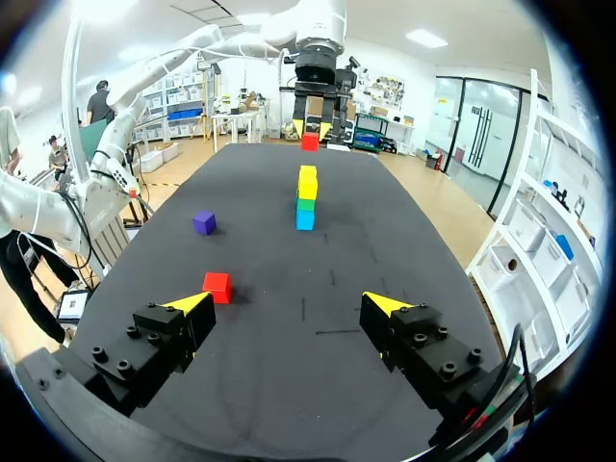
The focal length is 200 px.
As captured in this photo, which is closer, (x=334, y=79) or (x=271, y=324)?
(x=271, y=324)

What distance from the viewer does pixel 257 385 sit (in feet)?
0.535

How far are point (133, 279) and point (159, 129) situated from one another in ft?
16.762

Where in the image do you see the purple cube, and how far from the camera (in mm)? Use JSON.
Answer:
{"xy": [203, 221], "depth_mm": 332}

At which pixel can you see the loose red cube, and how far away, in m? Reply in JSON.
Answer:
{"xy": [217, 285], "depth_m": 0.233}

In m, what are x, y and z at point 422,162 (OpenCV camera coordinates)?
(2.920, -1.427, 3.867)

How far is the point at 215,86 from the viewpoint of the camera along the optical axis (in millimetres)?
3324

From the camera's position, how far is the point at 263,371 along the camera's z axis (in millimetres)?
178

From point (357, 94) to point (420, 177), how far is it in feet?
7.498

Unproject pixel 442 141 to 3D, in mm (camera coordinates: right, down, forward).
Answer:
(3464, -1959, 3565)

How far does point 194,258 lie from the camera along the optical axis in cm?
30.2

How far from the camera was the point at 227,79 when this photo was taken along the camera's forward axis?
3.313 m

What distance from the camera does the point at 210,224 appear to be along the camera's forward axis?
0.350 m

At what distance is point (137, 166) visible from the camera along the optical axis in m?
2.214

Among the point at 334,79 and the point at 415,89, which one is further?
the point at 415,89

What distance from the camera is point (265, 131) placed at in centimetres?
392.6

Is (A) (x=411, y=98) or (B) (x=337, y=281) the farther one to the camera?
(A) (x=411, y=98)

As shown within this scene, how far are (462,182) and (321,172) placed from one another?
4.256 meters

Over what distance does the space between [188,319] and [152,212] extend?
0.890 metres
